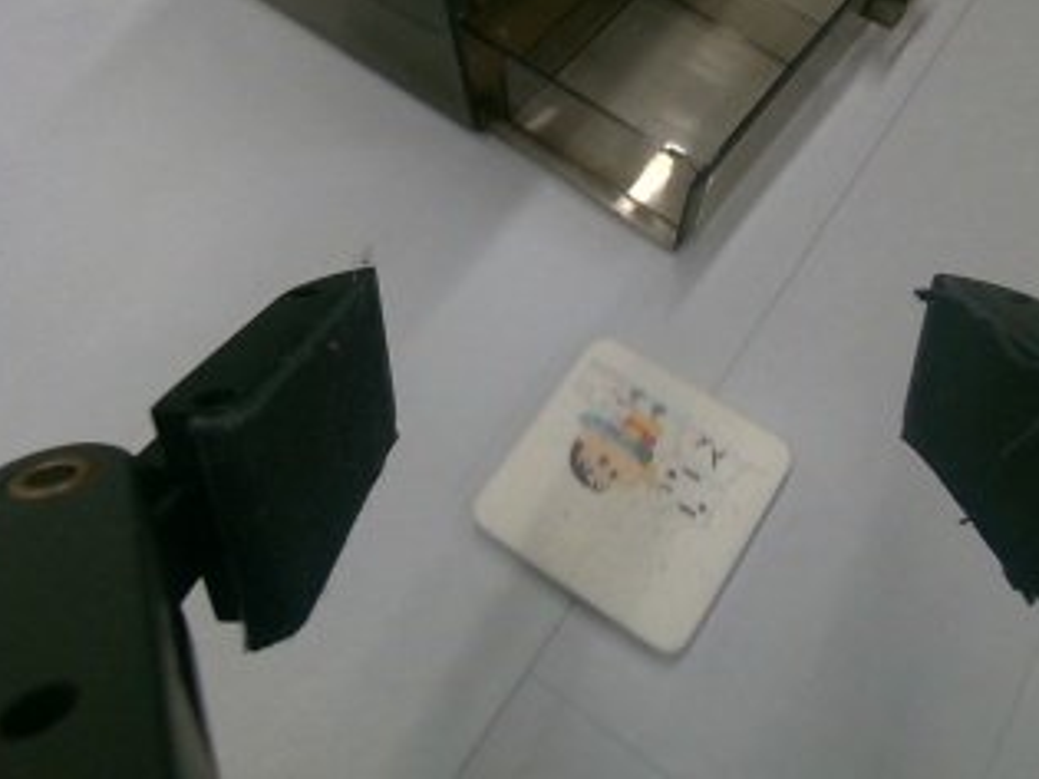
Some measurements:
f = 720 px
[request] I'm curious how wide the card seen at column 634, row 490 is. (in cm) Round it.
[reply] The card seen at column 634, row 490 is roughly 6 centimetres across.
